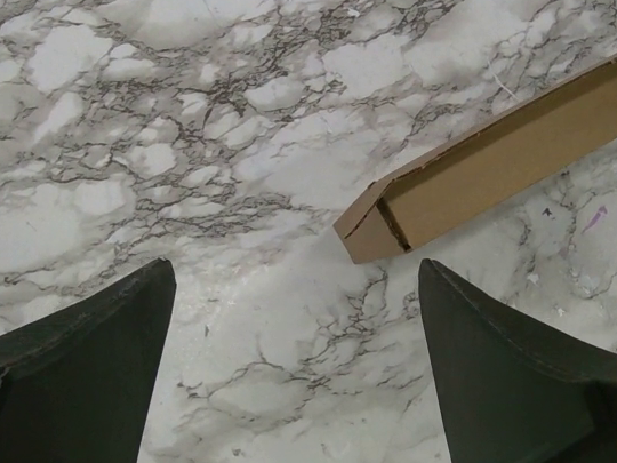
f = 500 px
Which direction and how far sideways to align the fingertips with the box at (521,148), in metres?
Right: 0.091 metres.

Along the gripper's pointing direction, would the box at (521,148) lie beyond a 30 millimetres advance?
Yes.

